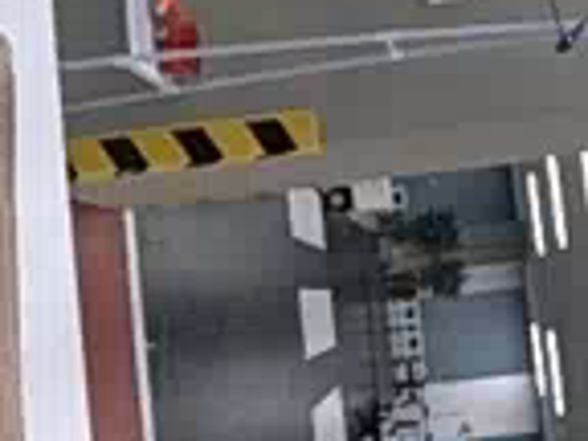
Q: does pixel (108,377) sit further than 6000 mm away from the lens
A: no
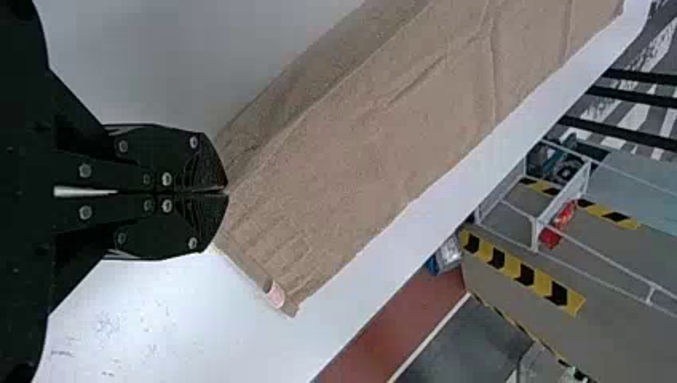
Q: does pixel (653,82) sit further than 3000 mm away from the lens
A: no
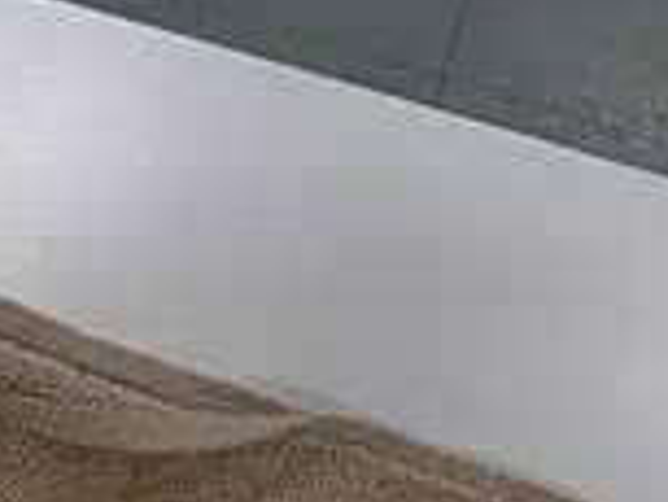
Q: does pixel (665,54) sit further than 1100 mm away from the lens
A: yes
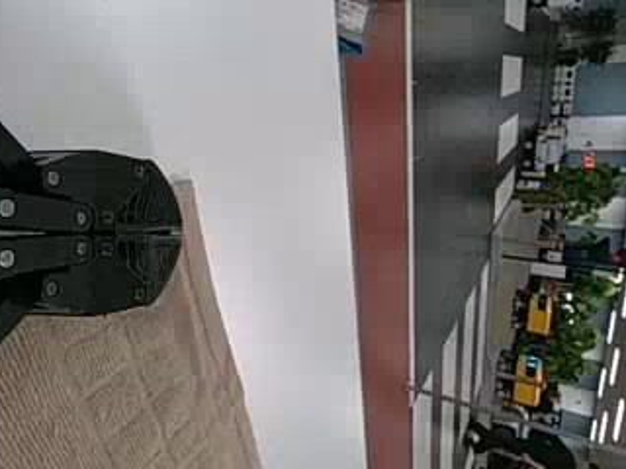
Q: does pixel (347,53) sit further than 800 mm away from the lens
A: yes
